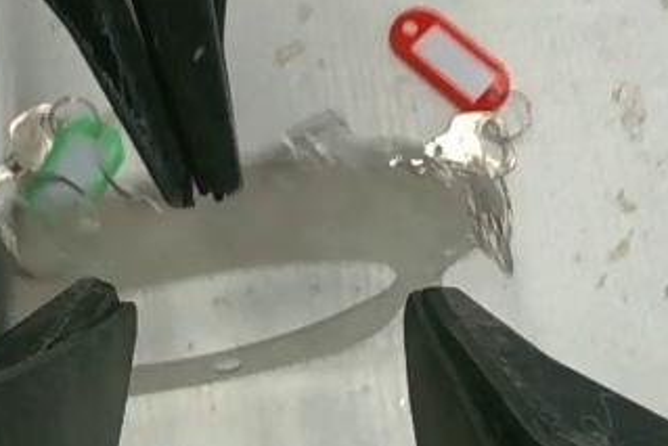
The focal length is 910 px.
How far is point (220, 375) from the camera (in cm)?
29.6
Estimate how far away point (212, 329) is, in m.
0.30
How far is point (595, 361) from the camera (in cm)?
29.8
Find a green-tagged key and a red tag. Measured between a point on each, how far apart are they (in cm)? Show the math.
Green-tagged key: at (76, 151), depth: about 31.3 cm
Red tag: at (440, 51), depth: about 32.7 cm
Offset across the image: about 13.3 cm
Depth offset = 32.7 - 31.3 = 1.4 cm
Distance = sqrt(offset across the image^2 + depth offset^2) = sqrt(13.3^2 + 1.4^2) = 13.4 cm
